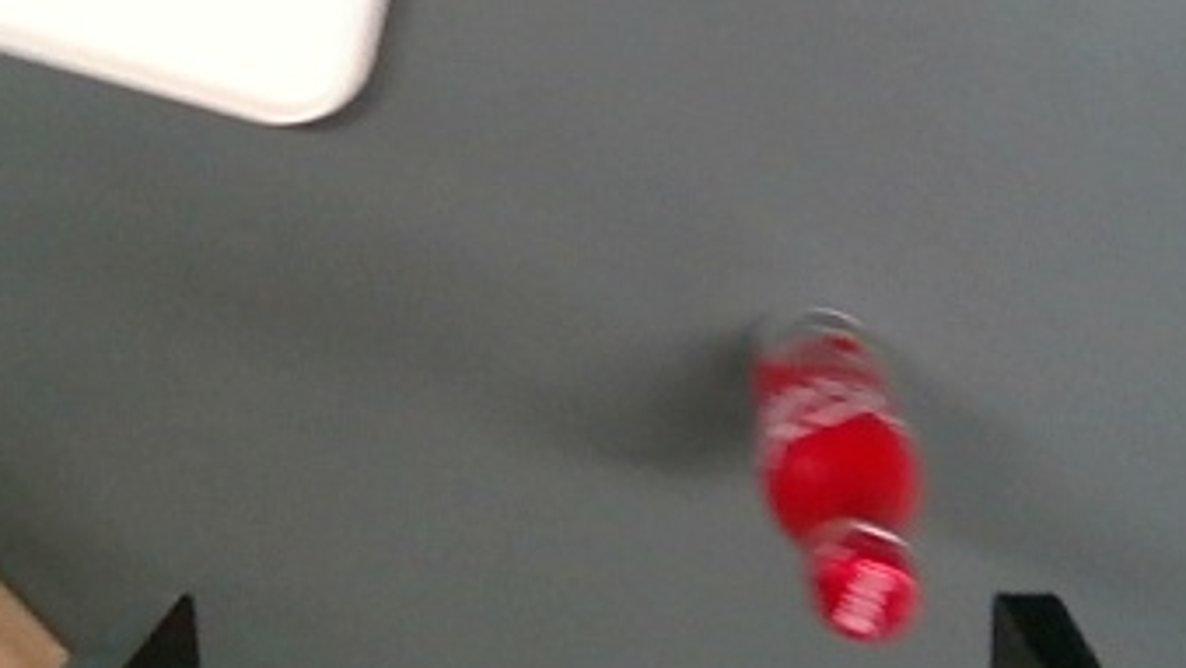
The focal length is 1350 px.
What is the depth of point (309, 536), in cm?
58.7
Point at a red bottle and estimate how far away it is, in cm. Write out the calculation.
Location: (837, 463)
Opposite edges: (771, 509), (911, 446)
Span in pixels = √((911 − 771)² + (509 − 446)²) = 154 px
Physical span ≈ 5.1 cm
Distance = focal length × physical span / span in pixels = 1350 × 5.1 / 154 = 44.7 cm
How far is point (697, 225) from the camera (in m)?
0.554
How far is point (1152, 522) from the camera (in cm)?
57.4
